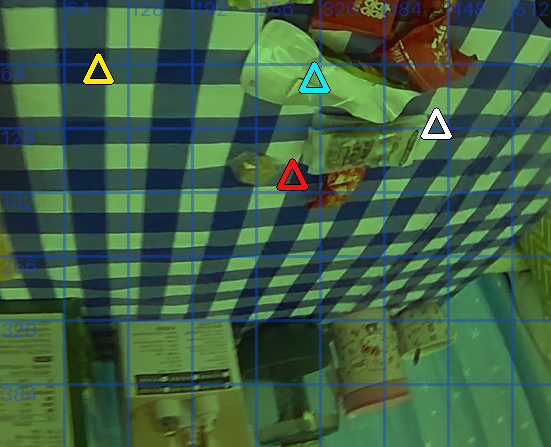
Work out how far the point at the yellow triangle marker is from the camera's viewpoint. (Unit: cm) 28.1
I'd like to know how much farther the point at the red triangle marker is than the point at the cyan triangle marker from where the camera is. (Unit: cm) 11.3
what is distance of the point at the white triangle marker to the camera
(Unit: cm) 39.9
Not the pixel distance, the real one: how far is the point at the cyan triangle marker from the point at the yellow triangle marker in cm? 12.3
